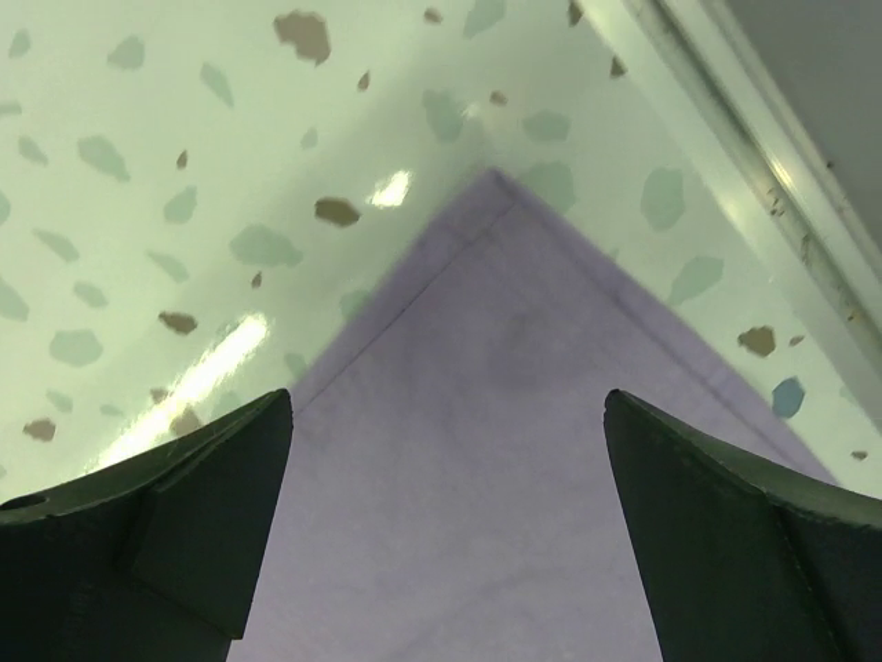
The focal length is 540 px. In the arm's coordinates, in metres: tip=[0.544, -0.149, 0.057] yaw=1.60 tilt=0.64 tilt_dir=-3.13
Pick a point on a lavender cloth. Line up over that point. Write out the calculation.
Lavender cloth: at (448, 530)
Where the gripper would land: (446, 365)
Offset right in the image ≈ 0.000 m
Offset up in the image ≈ -0.067 m
Image right, in the arm's axes = (cos(yaw), sin(yaw)) = (cos(1.60), sin(1.60)) = (-0.029, 1.000)
Image up, in the arm's axes = (-sin(yaw), cos(yaw)) = (-1.000, -0.029)
Move = offset right · image right + offset up · image up = 0.000 · (-0.029, 1.000) + (-0.067) · (-1.000, -0.029) = (0.067, 0.002) m
Goal = tip + move = (0.544, -0.149) + (0.067, 0.002) = (0.611, -0.147) m
Distance to move = √(0.067² + 0.002²) = 0.067 m
Lined up before the move (within 0.02 m)? 0.067 ≥ 0.02, so no
